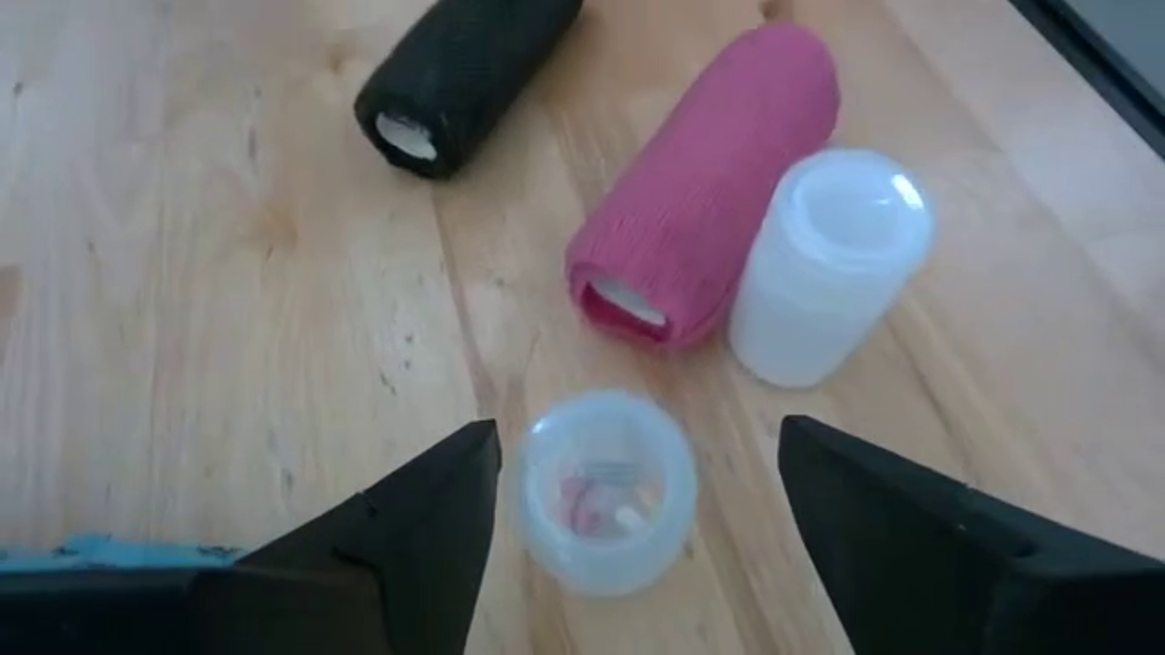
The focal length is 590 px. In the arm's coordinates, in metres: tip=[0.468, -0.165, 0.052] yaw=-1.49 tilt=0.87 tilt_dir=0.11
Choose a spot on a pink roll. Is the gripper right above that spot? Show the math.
Pink roll: at (658, 253)
Going straight down, the gripper lands at: (634, 501)
Gap right in the picture ≈ 0.007 m
Gap up in the picture ≈ 0.051 m
Picture right, in the arm's axes = (cos(yaw), sin(yaw)) = (cos(-1.49), sin(-1.49)) = (0.081, -0.997)
Picture up, in the arm's axes = (-sin(yaw), cos(yaw)) = (0.997, 0.081)
Move = gap right × picture right + gap up × picture up = 0.007 × (0.081, -0.997) + 0.051 × (0.997, 0.081) = (0.051, -0.003) m
Goal = tip + move = (0.468, -0.165) + (0.051, -0.003) = (0.519, -0.168) m
Distance to move = √(0.051² + (-0.003)²) = 0.051 m
Lined up (within 0.02 m)? 0.051 ≥ 0.02, so no
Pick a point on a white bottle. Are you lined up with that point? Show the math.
White bottle: at (843, 239)
Going straight down, the gripper lands at: (634, 501)
Gap right in the picture ≈ 0.041 m
Gap up in the picture ≈ 0.037 m
Picture right, in the arm's axes = (cos(yaw), sin(yaw)) = (cos(-1.49), sin(-1.49)) = (0.081, -0.997)
Picture up, in the arm's axes = (-sin(yaw), cos(yaw)) = (0.997, 0.081)
Move = gap right × picture right + gap up × picture up = 0.041 × (0.081, -0.997) + 0.037 × (0.997, 0.081) = (0.040, -0.038) m
Goal = tip + move = (0.468, -0.165) + (0.040, -0.038) = (0.508, -0.203) m
Distance to move = √(0.040² + (-0.038)²) = 0.055 m
Lined up (within 0.02 m)? 0.055 ≥ 0.02, so no
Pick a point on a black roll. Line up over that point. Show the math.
Black roll: at (446, 82)
Going straight down, the gripper lands at: (634, 501)
Gap right in the picture ≈ -0.054 m
Gap up in the picture ≈ 0.120 m
Picture right, in the arm's axes = (cos(yaw), sin(yaw)) = (cos(-1.49), sin(-1.49)) = (0.081, -0.997)
Picture up, in the arm's axes = (-sin(yaw), cos(yaw)) = (0.997, 0.081)
Move = gap right × picture right + gap up × picture up = -0.054 × (0.081, -0.997) + 0.120 × (0.997, 0.081) = (0.115, 0.064) m
Goal = tip + move = (0.468, -0.165) + (0.115, 0.064) = (0.583, -0.101) m
Distance to move = √(0.115² + 0.064²) = 0.132 m
Lined up before moving (within 0.02 m)? 0.132 ≥ 0.02, so no
